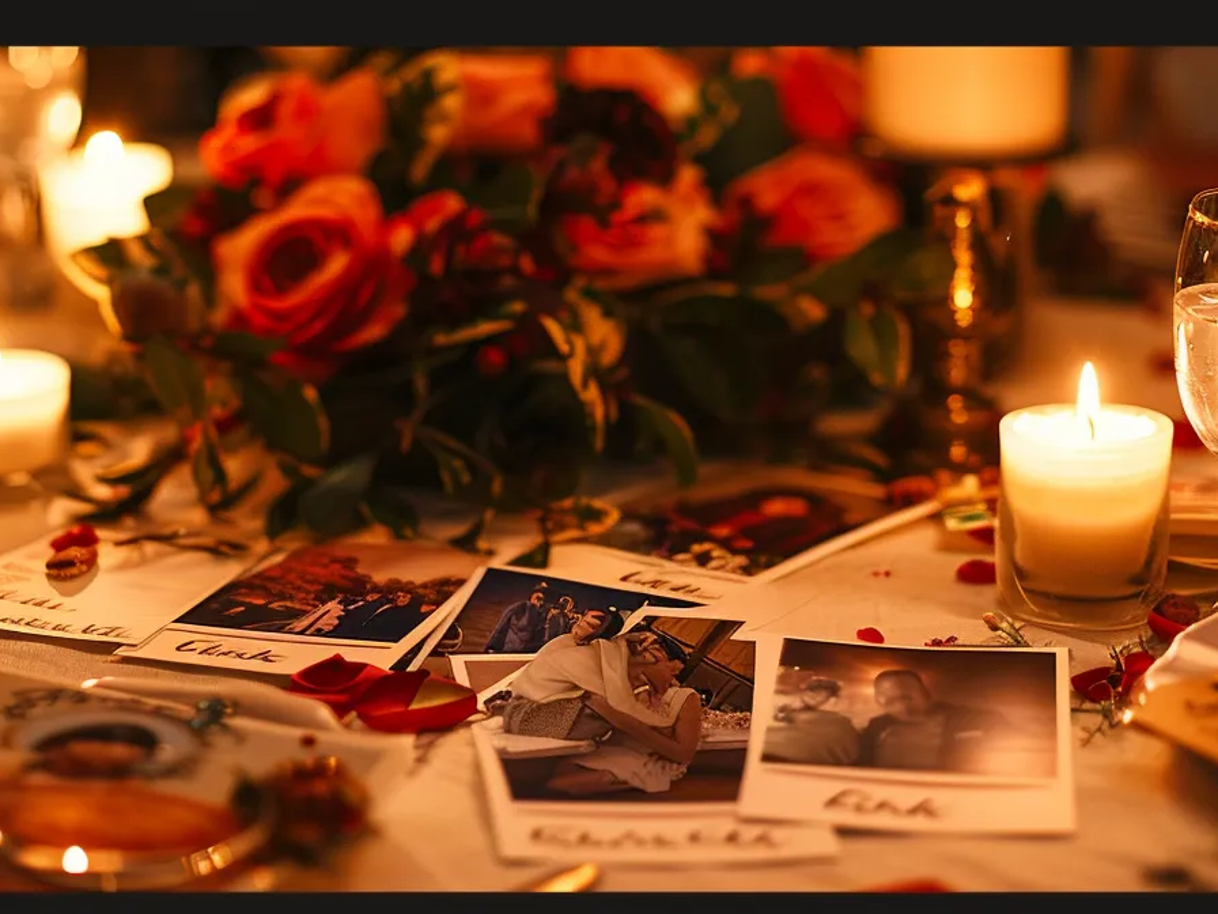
The rose bouquet lies at roughly 0.985 metres from the camera.
